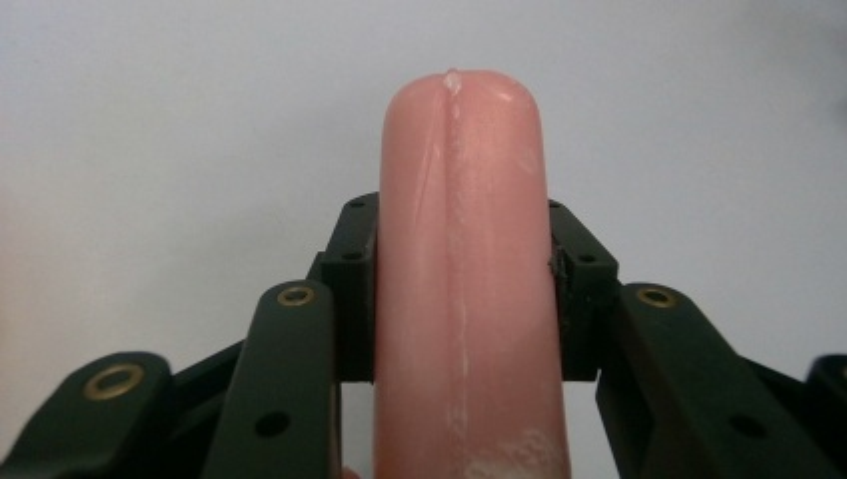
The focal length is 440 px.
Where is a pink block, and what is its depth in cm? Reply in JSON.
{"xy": [468, 374], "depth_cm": 7.0}
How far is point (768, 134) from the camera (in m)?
0.238
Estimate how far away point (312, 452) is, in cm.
4.9
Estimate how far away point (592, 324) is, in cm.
8.1
